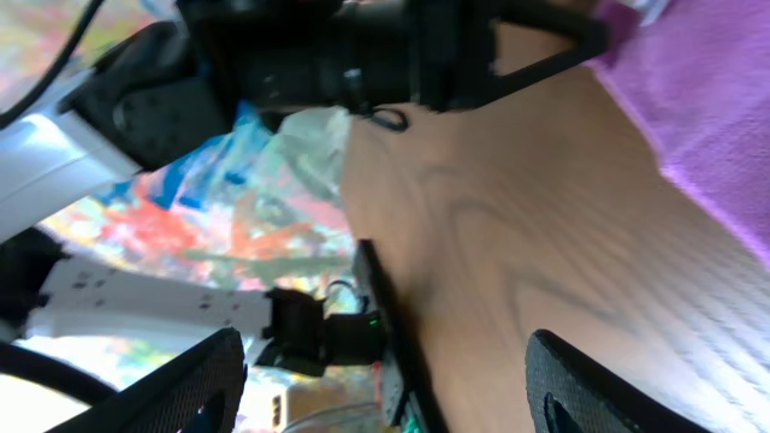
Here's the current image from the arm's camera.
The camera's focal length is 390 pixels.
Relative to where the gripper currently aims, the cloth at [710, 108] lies 5.5 inches to the right and 1.7 inches up.
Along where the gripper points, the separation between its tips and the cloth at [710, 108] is 3.9 inches.
